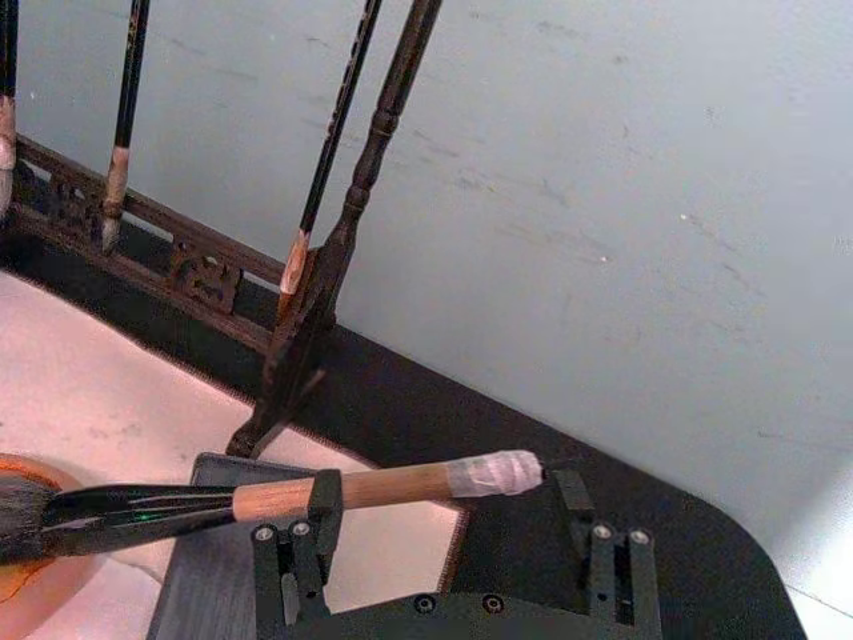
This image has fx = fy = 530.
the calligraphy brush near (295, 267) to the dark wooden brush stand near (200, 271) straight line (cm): 7.5
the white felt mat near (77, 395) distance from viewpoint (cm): 30.9
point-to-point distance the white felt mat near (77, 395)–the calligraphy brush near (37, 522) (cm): 13.1
